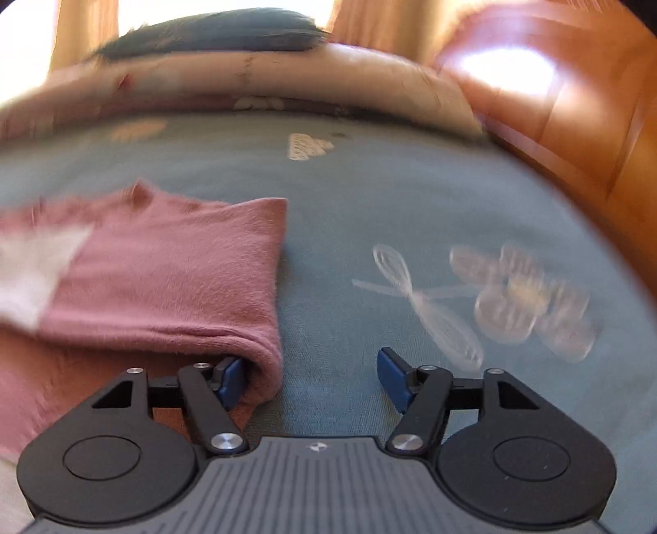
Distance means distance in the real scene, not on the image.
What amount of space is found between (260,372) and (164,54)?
2.713ft

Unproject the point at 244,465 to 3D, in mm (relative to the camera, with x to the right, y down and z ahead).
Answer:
(-14, 34, 48)

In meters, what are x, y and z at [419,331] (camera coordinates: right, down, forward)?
(0.064, 0.031, 0.184)

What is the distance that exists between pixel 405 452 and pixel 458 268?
21.9cm

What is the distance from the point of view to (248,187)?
0.983ft

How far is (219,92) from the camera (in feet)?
1.92

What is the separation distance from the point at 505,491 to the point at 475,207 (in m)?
0.37

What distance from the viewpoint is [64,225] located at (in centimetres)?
22.1

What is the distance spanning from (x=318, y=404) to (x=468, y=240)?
228mm

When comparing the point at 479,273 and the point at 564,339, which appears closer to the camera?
the point at 564,339

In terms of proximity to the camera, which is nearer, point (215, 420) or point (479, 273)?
point (215, 420)

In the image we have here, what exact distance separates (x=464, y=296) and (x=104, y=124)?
2.670 feet

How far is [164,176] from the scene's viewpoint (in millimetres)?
311

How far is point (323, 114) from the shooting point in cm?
64.5

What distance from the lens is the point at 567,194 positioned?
0.44 m

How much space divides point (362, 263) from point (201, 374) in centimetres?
15.9

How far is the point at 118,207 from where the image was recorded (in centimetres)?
24.3

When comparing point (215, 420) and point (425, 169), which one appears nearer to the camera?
point (215, 420)

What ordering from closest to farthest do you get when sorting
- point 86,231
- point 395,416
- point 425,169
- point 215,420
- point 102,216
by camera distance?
point 215,420 → point 395,416 → point 86,231 → point 102,216 → point 425,169

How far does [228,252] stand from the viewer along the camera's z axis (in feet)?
0.63

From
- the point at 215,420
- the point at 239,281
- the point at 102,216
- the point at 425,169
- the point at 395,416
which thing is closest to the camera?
the point at 215,420

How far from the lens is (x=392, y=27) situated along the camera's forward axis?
1.44 metres

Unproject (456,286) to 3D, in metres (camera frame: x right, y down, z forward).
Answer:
(0.108, 0.003, 0.224)
